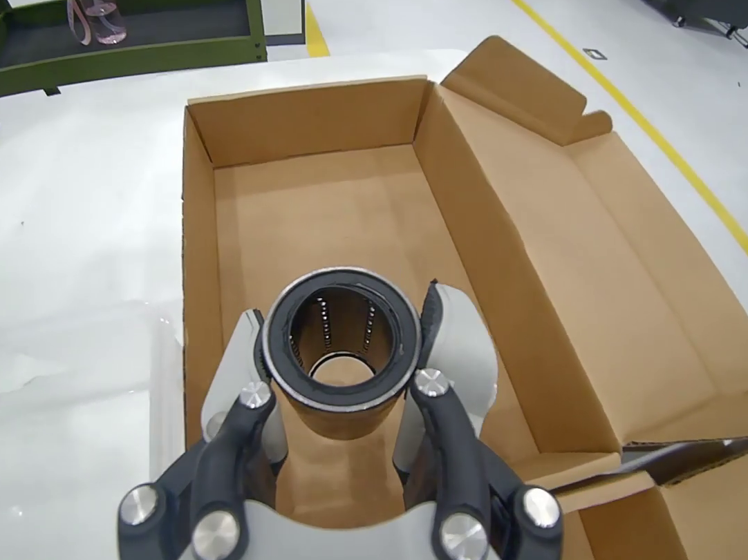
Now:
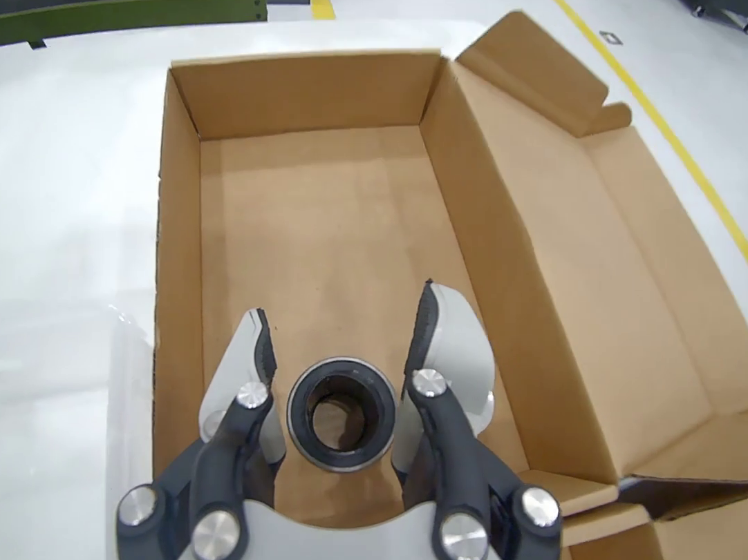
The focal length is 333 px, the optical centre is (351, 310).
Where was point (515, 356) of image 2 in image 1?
[515, 345]
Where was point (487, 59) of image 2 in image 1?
[470, 81]
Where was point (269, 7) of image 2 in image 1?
[269, 49]
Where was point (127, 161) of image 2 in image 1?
[148, 190]
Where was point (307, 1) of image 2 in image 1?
[302, 41]
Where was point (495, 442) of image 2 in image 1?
[501, 430]
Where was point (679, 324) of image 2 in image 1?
[675, 311]
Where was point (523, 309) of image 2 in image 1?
[518, 298]
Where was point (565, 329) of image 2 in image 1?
[557, 311]
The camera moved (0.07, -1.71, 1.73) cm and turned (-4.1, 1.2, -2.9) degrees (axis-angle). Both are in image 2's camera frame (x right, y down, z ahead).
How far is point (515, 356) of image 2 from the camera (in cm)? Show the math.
Same point in image 1: (515, 345)
Lens distortion: small
With the camera's turn undone = (515, 345) rotated by (4.1, -1.2, 2.9) degrees = (504, 329)
Disparity in y = 329 − 356 = -27 px
Pixels from centre = 329 − 310 = 19 px
Depth = (focal length × move down − pixels from centre × move ahead) ÷ disparity = (333 × (-1.71) − 19 × 1.73) ÷ (-27) = (-569.43 − 32.87) ÷ (-27) = -602.3 ÷ (-27) = 22.3 cm
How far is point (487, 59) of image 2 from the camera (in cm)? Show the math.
Same point in image 1: (470, 81)
Lens distortion: too large to triangulate
Depth by eye ≈ 25.6 cm
